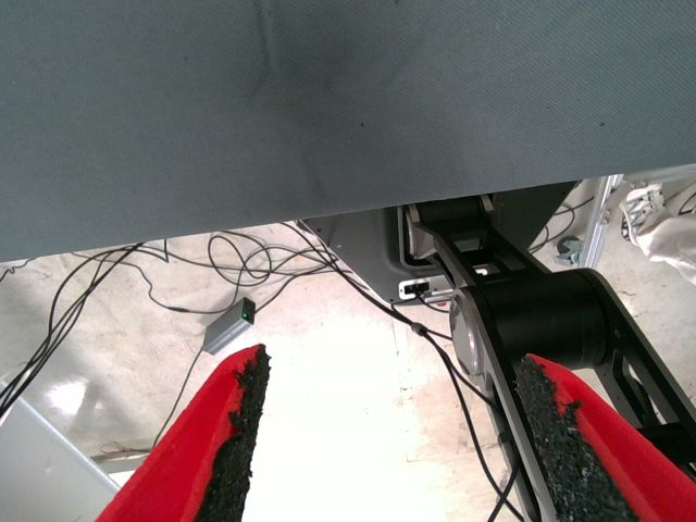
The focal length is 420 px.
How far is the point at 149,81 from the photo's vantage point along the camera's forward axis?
14.6 centimetres

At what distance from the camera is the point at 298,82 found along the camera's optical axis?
15.3 centimetres

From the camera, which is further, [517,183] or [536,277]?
[536,277]

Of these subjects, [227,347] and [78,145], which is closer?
[78,145]

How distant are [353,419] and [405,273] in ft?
3.382

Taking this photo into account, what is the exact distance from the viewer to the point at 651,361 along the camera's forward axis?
41.2 centimetres

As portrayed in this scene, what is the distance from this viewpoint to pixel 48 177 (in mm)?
163

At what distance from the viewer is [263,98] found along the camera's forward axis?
155 millimetres

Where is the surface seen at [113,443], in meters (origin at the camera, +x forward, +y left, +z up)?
(1.714, 0.990, -0.729)

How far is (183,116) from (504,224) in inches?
32.82

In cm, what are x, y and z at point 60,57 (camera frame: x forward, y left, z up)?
(13.9, 9.8, 6.9)

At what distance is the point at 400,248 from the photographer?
890 millimetres

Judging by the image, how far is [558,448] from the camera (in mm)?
79

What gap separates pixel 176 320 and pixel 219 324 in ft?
0.454

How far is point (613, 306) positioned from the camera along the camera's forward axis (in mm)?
462

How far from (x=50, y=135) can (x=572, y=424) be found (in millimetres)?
187

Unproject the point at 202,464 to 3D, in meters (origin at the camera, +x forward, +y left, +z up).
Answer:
(0.062, 0.023, -0.030)

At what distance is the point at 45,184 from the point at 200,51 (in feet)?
0.276

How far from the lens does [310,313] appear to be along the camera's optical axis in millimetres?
1361

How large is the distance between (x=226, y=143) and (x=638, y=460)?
0.157 m

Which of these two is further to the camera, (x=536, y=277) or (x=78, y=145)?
(x=536, y=277)

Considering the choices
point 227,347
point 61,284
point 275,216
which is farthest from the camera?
point 227,347

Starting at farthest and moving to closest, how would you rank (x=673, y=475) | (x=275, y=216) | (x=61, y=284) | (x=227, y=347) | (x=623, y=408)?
(x=227, y=347), (x=61, y=284), (x=623, y=408), (x=275, y=216), (x=673, y=475)
